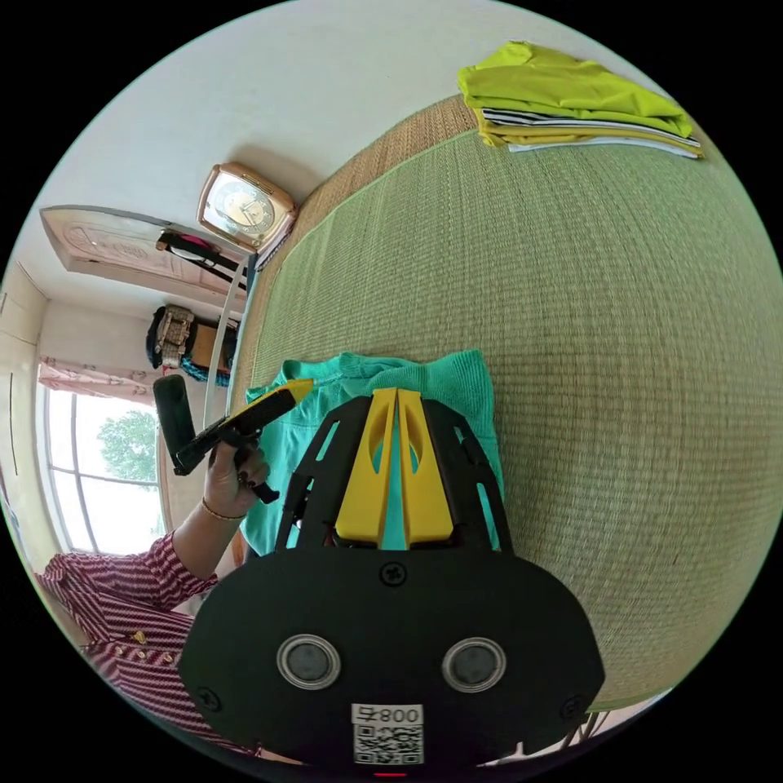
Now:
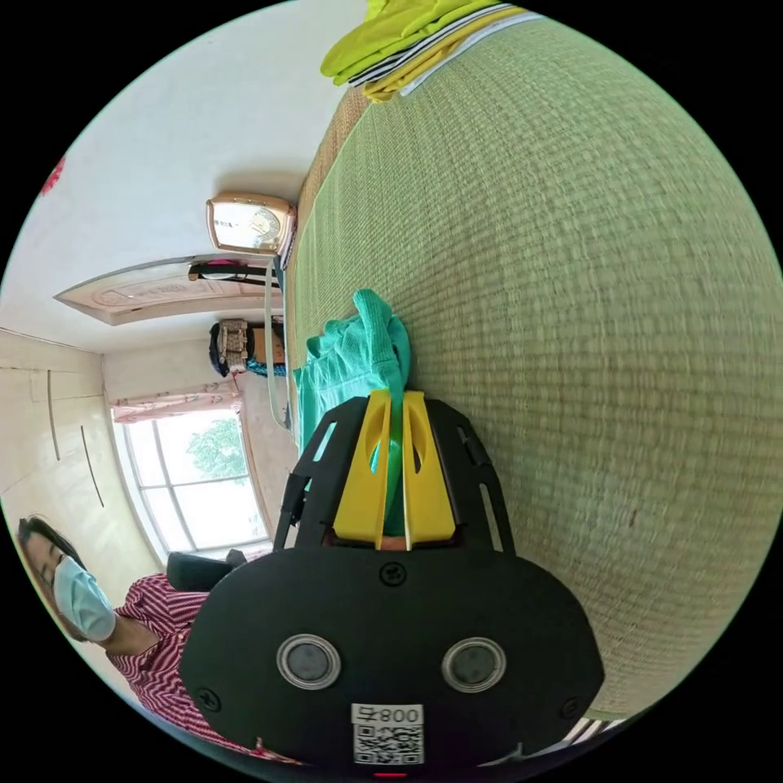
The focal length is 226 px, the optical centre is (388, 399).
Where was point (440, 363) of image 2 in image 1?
[533, 450]
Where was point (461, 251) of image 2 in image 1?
[578, 348]
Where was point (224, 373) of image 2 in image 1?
[156, 365]
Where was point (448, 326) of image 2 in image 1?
[551, 416]
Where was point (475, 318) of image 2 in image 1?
[585, 417]
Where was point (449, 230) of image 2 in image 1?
[566, 320]
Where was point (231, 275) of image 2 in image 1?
[199, 258]
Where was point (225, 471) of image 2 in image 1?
[131, 470]
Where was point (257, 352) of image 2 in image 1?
[195, 351]
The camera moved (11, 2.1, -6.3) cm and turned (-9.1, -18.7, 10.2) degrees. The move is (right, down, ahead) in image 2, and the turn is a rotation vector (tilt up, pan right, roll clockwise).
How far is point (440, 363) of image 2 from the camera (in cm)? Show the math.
In image 1: (533, 450)
Lens distortion: too large to triangulate
Depth by eye ≈ 16.5 cm
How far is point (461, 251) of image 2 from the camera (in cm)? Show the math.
In image 1: (578, 348)
Lens distortion: too large to triangulate
Depth by eye ≈ 13.2 cm
